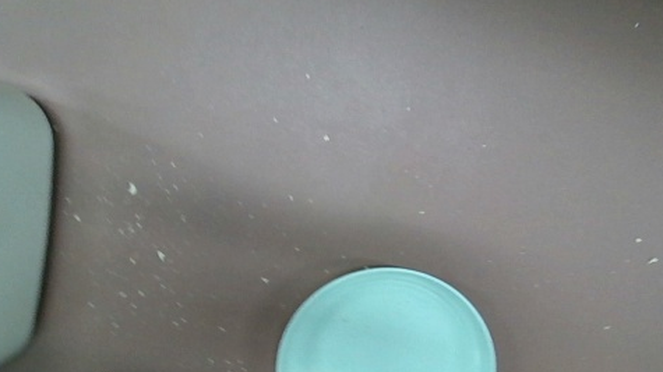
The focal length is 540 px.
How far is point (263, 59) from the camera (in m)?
0.474
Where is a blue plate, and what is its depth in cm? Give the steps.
Location: (385, 361)
Edge pixels: (277, 369), (496, 369)
Apparent span = 496 - 277 = 219 px
Real span ≈ 20.2 cm
Distance from the camera = focal length × real span / apparent span = 540 × 20.2 / 219 = 49.8 cm
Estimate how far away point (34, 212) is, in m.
0.450
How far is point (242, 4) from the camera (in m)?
0.467
